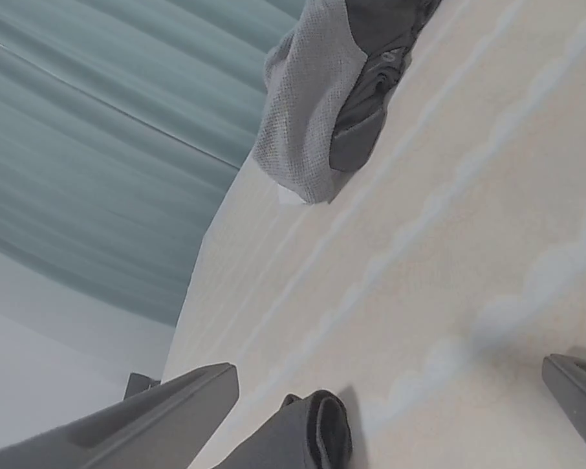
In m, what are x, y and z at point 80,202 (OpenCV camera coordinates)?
(-1.293, -0.165, 1.928)

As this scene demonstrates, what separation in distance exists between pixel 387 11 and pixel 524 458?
337mm

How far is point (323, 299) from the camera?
9.84 inches

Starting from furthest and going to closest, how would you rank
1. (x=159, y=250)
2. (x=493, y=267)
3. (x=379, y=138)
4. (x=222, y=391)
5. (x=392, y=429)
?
(x=159, y=250) → (x=379, y=138) → (x=392, y=429) → (x=493, y=267) → (x=222, y=391)

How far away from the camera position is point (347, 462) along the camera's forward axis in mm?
154

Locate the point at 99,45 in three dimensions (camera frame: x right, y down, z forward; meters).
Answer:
(-0.947, -0.827, 1.363)

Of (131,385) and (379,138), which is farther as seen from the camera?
(131,385)

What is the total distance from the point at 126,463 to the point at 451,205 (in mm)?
160

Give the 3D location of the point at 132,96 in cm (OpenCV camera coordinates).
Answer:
(-80.4, -63.6, 152.8)

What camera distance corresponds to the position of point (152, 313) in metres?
2.60

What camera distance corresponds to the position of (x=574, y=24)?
0.342 feet

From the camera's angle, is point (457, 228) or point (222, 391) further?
point (457, 228)

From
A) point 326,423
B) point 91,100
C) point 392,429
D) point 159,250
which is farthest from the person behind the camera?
point 159,250

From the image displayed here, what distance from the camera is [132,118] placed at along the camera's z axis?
5.255ft

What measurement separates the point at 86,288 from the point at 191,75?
185.1cm

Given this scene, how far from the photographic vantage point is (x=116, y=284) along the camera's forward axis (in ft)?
7.88

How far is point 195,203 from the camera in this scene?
1918 mm

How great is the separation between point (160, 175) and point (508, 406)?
1.93 m

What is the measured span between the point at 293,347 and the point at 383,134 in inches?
7.46

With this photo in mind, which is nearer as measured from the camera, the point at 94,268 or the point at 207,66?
the point at 207,66

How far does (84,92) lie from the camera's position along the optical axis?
1.51m

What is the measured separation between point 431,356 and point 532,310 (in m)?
0.05

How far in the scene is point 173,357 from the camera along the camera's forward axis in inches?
43.01
